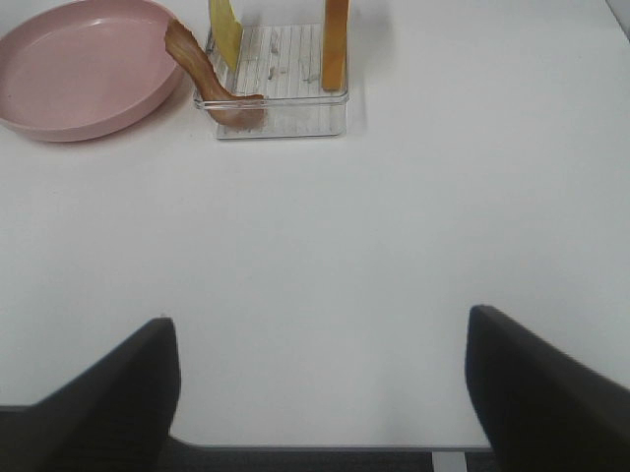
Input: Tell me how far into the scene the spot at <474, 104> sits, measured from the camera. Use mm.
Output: 450 mm
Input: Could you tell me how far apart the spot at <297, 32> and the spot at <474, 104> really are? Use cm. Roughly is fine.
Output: 21 cm
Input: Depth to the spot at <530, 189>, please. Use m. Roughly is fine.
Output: 0.39 m
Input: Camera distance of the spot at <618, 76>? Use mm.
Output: 456 mm
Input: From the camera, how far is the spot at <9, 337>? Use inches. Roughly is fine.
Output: 14 in
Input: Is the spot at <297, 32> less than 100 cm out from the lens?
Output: Yep
